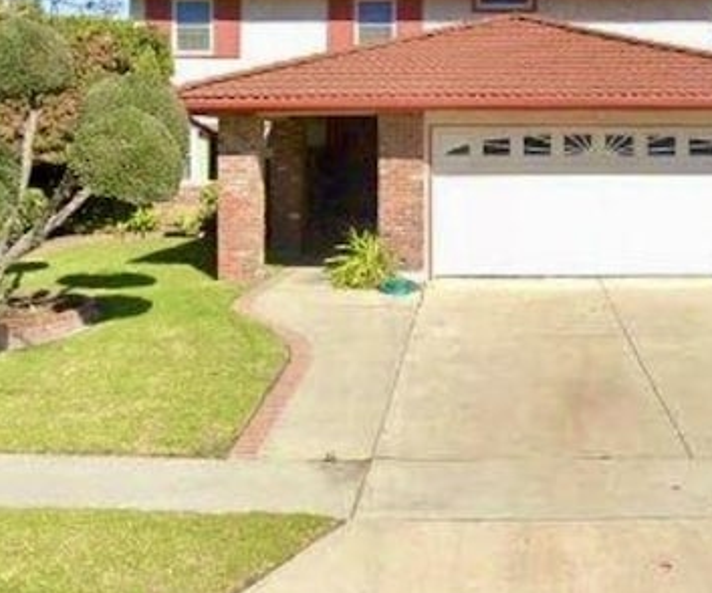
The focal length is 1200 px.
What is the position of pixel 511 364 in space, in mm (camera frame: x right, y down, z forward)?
(1422, 614, 11026)

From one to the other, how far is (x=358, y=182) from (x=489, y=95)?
235 inches

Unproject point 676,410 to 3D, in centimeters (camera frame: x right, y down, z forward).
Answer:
(247, 87, 930)

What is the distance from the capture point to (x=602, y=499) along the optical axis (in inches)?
283

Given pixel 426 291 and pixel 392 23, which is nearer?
pixel 426 291

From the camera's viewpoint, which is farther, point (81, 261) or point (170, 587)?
point (81, 261)

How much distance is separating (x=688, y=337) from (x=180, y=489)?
20.9 feet

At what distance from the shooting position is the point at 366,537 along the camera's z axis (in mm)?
6610

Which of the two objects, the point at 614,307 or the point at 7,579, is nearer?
the point at 7,579

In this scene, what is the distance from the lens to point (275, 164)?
19.9 m

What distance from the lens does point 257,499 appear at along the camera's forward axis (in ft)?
23.9

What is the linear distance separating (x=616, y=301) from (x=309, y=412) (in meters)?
5.92

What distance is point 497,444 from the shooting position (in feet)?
27.8

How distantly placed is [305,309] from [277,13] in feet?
44.0

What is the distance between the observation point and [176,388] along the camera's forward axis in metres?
10.1

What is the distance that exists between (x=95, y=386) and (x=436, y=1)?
18017mm

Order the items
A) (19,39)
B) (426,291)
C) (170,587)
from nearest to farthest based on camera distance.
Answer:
(170,587)
(19,39)
(426,291)

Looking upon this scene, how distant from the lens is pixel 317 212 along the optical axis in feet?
70.3

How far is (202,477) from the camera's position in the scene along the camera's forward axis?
7751 mm

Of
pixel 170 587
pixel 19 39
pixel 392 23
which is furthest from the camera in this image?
pixel 392 23

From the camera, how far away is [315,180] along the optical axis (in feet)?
69.9

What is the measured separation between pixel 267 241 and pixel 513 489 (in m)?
12.9

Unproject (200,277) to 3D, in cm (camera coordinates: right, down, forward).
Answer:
(-223, -28, 1714)
